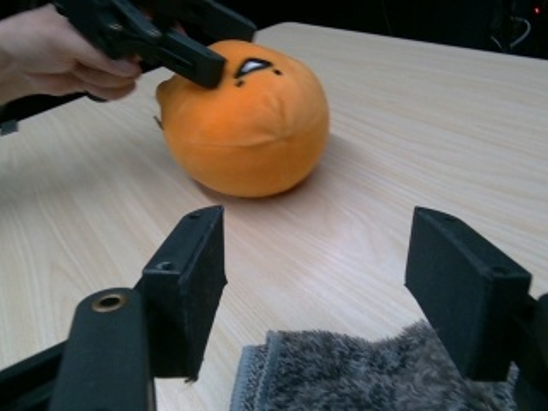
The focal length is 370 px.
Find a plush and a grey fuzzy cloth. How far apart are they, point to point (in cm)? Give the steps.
Plush: pixel (244, 127), depth ≈ 24.3 cm
Grey fuzzy cloth: pixel (317, 370), depth ≈ 15.4 cm
Offset across the image ≈ 12.6 cm
Depth offset = 24.3 − 15.4 = 8.9 cm
Total distance = √(offset across the image² + depth offset²) = √(12.6² + 8.9²) = 15.4 cm
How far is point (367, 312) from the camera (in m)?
0.21
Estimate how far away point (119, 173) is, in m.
0.37
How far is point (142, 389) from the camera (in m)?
0.05
